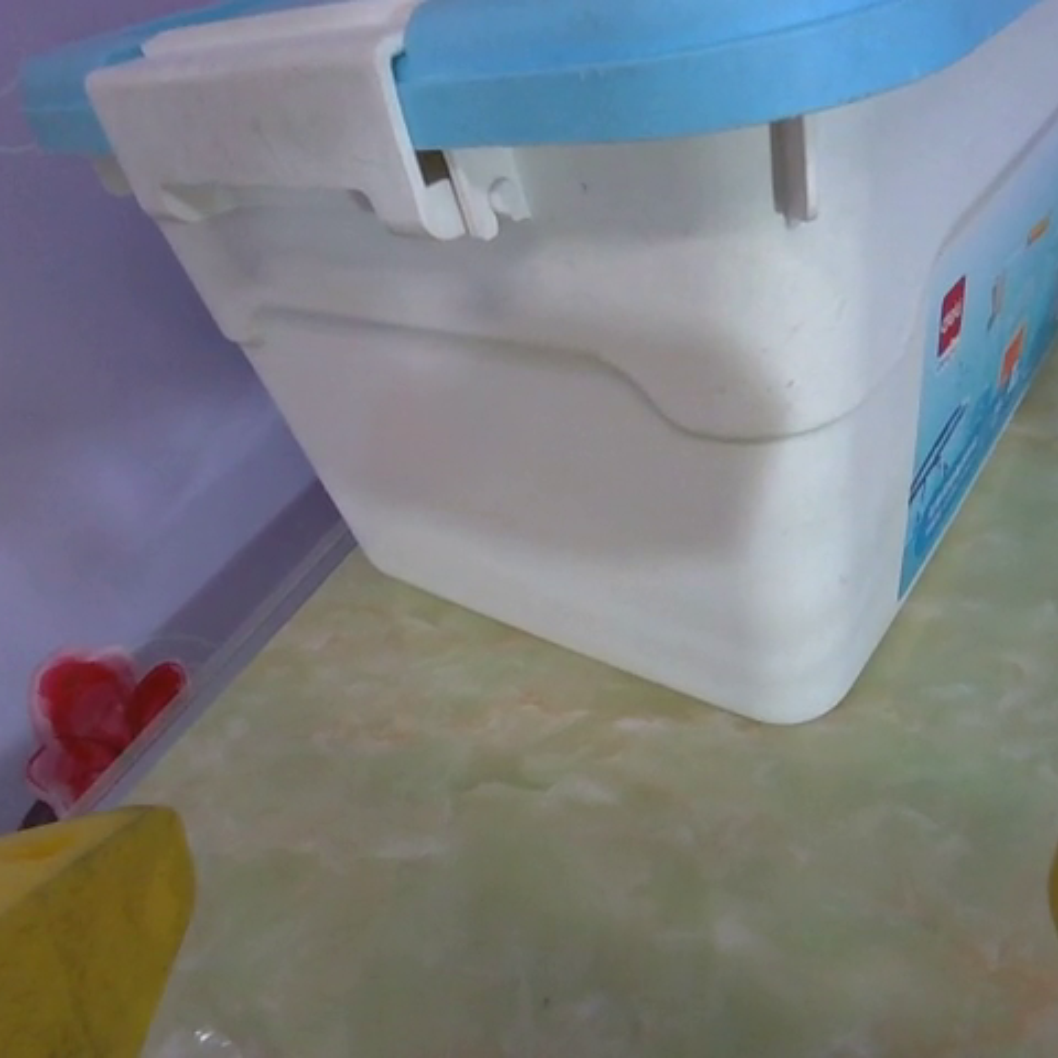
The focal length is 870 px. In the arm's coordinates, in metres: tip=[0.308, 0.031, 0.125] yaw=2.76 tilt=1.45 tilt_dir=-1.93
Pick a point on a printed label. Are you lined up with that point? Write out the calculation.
Printed label: pixel (1017, 252)
Where the gripper would land if it went straight down: below the image
Offset right in the image ≈ 0.107 m
Offset up in the image ≈ 0.179 m
Image right, in the arm's axes = (cos(yaw), sin(yaw)) = (cos(2.76), sin(2.76)) = (-0.928, 0.372)
Image up, in the arm's axes = (-sin(yaw), cos(yaw)) = (-0.372, -0.928)
Move = offset right × image right + offset up × image up = 0.107 × (-0.928, 0.372) + 0.179 × (-0.372, -0.928) = (-0.166, -0.126) m
Target = tip + move = (0.308, 0.031) + (-0.166, -0.126) = (0.142, -0.095) m
Length of the move = √((-0.166)² + (-0.126)²) = 0.208 m
Lined up (within 0.02 m)? 0.208 ≥ 0.02, so no
